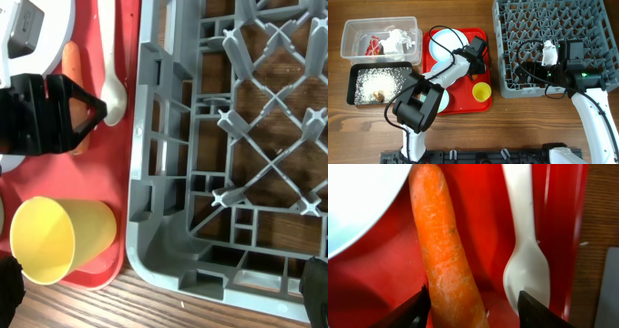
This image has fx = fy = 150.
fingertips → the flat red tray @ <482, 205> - 60 mm
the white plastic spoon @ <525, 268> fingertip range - 39 mm
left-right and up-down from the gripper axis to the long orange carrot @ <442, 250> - left 14 mm, up 39 mm
